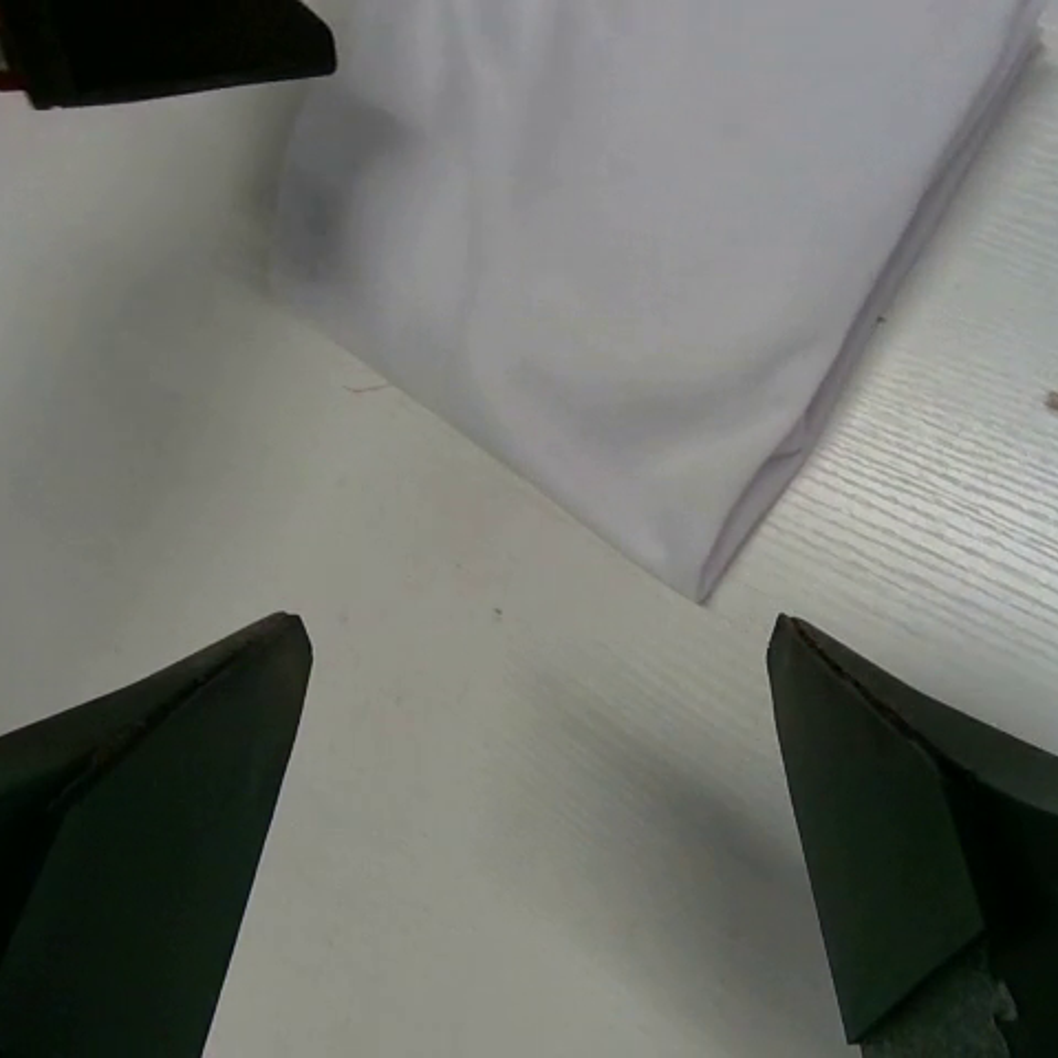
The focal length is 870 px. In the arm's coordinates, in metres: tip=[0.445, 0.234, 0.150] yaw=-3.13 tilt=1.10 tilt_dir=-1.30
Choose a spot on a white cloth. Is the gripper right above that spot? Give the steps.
White cloth: at (609, 225)
Going straight down, the gripper lands at: (743, 654)
Gap right in the picture ≈ -0.044 m
Gap up in the picture ≈ 0.150 m
Picture right, in the arm's axes = (cos(yaw), sin(yaw)) = (cos(-3.13), sin(-3.13)) = (-1.000, -0.012)
Picture up, in the arm's axes = (-sin(yaw), cos(yaw)) = (0.012, -1.000)
Move = gap right × picture right + gap up × picture up = -0.044 × (-1.000, -0.012) + 0.150 × (0.012, -1.000) = (0.046, -0.149) m
Target = tip + move = (0.445, 0.234) + (0.046, -0.149) = (0.491, 0.085) m
Length of the move = √(0.046² + (-0.149)²) = 0.156 m
Lined up (within 0.02 m)? 0.156 ≥ 0.02, so no
